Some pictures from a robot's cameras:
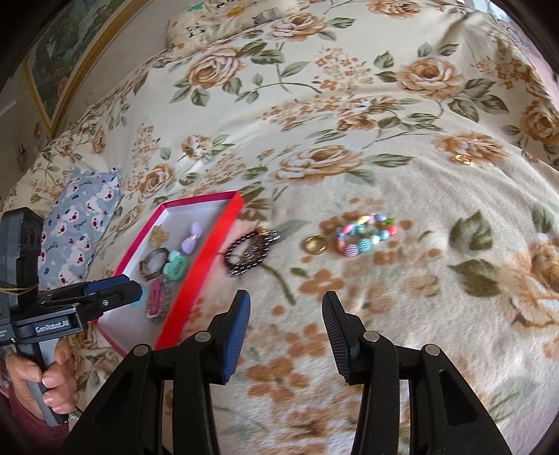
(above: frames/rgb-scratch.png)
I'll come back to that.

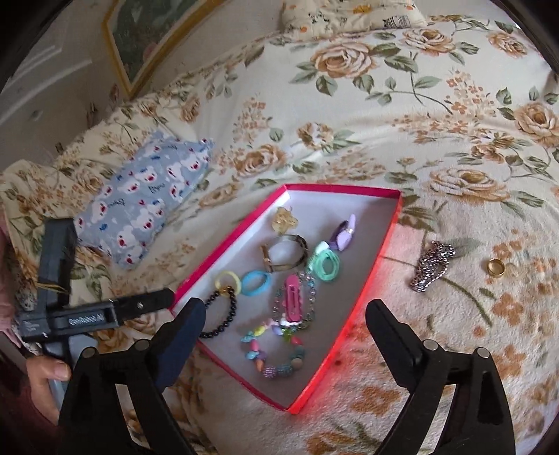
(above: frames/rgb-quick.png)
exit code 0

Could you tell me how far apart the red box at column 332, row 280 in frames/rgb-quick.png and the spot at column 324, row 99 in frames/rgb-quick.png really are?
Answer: ~47.0 cm
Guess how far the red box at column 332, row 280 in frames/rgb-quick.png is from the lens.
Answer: ~21.7 cm
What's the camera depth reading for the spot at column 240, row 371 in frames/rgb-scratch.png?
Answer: ~14.6 cm
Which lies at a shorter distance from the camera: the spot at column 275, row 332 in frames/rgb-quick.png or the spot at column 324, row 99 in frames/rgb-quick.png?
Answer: the spot at column 275, row 332 in frames/rgb-quick.png
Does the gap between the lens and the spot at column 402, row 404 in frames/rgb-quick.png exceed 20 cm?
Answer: no
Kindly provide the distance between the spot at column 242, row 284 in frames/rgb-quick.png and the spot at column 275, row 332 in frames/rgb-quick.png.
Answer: ~8.5 cm
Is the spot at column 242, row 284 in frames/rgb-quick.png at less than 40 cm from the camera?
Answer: yes
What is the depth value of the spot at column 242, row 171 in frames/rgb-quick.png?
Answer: ~61.0 cm
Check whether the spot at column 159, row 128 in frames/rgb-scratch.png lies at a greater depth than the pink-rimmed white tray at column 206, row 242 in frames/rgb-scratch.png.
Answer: yes
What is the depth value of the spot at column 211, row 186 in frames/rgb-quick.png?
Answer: ~65.4 cm
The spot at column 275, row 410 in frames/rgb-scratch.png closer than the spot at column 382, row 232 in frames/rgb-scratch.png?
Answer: yes
